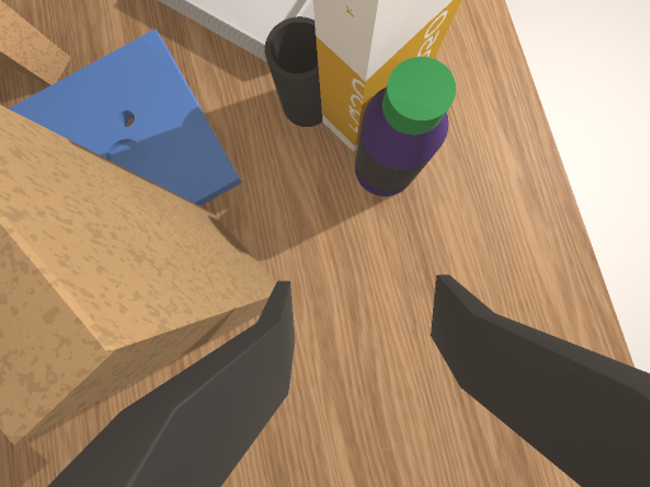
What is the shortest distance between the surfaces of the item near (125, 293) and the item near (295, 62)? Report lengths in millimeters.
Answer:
~93 mm
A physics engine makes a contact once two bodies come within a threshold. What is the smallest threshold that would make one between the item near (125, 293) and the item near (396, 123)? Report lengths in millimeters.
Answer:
~95 mm
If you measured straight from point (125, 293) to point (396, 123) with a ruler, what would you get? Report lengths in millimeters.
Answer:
~125 mm
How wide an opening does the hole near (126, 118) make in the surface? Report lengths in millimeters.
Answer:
~13 mm
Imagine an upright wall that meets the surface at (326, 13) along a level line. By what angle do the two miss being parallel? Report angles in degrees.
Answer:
~0 deg
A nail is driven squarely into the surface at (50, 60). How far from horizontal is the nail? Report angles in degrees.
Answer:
~0 deg
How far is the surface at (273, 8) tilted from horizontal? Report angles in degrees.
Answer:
~0 deg
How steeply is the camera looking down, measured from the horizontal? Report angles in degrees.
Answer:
~84 deg
